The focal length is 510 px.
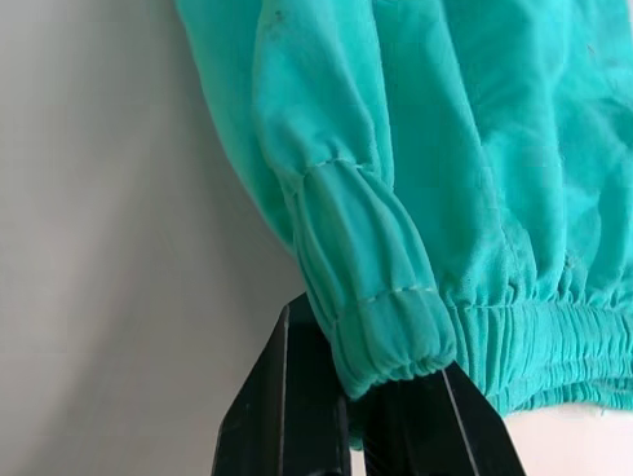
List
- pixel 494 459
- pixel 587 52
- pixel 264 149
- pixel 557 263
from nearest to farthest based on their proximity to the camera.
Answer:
pixel 494 459, pixel 264 149, pixel 557 263, pixel 587 52

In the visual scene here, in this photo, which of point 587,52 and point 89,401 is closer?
point 89,401

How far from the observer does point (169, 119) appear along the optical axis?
11.6cm

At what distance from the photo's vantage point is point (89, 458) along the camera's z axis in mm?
87

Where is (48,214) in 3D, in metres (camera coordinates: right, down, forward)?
(-0.051, -0.005, 0.097)

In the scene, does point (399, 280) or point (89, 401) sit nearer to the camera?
point (399, 280)

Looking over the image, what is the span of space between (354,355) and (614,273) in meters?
0.133

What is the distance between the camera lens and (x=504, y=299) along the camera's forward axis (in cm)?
10.8

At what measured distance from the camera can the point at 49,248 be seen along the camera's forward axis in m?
0.095

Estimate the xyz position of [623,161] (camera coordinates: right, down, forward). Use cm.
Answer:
(11.5, -2.9, 19.0)

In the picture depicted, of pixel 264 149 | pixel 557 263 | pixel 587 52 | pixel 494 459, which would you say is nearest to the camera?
pixel 494 459

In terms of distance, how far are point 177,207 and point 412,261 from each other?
62 millimetres

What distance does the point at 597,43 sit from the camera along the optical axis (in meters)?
0.228

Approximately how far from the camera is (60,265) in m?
0.095

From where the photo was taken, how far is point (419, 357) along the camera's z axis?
6.2 cm

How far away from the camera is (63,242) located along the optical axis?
97 millimetres

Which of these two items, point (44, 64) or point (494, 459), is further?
point (44, 64)

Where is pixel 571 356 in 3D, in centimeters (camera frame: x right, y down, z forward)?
(7.1, 3.3, 14.1)

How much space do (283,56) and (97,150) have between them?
4.6 cm

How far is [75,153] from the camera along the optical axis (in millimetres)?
103

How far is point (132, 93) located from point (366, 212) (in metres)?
0.071

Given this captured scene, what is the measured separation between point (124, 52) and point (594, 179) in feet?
0.523
